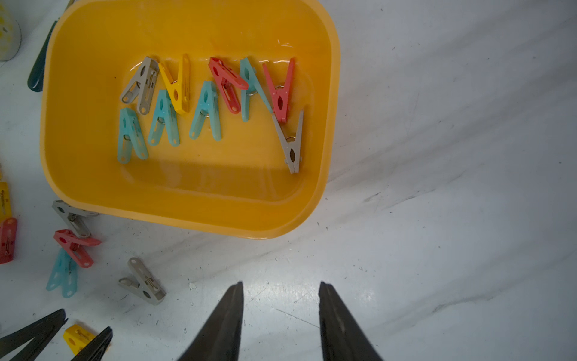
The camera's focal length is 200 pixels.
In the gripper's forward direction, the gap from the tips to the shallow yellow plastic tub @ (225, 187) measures 11.8cm.
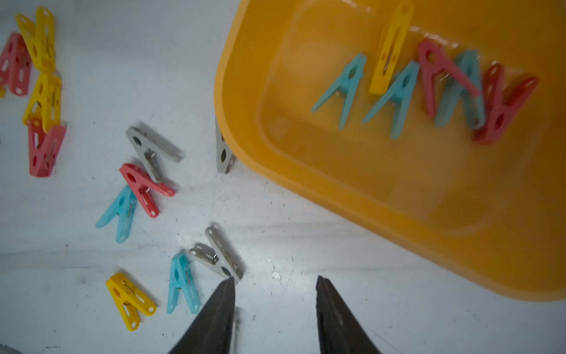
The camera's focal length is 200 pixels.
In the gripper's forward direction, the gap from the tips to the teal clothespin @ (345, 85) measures 12.0cm.
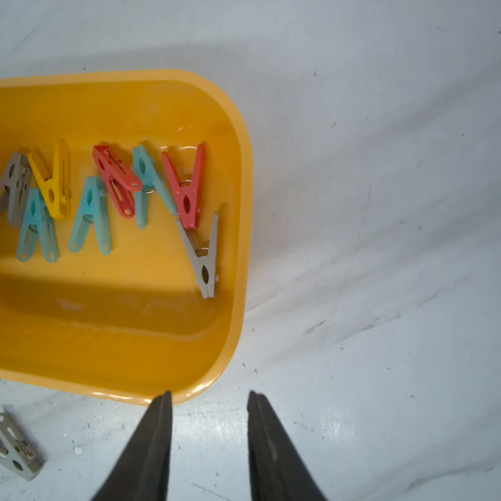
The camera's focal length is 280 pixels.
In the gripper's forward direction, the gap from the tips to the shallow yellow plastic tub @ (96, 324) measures 10.6cm.
